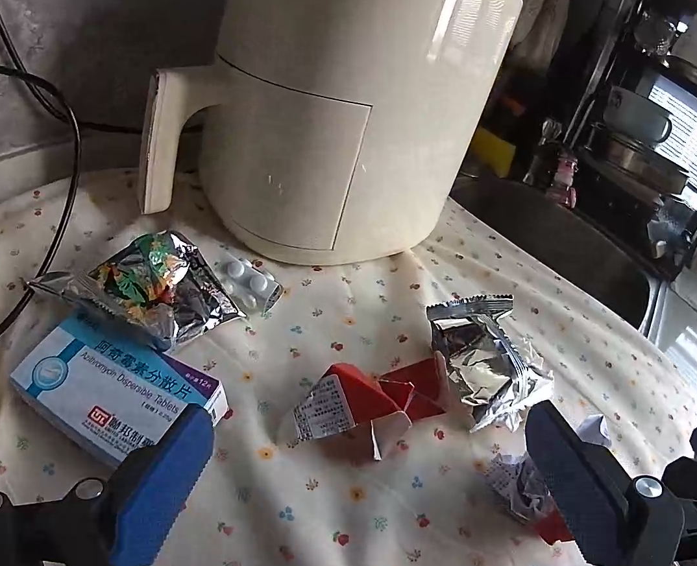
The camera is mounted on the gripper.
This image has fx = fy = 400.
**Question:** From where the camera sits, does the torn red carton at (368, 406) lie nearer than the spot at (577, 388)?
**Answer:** Yep.

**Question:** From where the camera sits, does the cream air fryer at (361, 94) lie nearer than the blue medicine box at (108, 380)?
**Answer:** Nope.

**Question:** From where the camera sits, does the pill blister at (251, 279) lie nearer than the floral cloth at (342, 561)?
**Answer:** Nope.

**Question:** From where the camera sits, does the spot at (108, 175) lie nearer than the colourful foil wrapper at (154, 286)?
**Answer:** Nope.

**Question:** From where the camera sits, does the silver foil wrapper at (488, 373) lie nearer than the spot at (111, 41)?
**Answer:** Yep.

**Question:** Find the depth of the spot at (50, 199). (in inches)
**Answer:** 10.5 in.

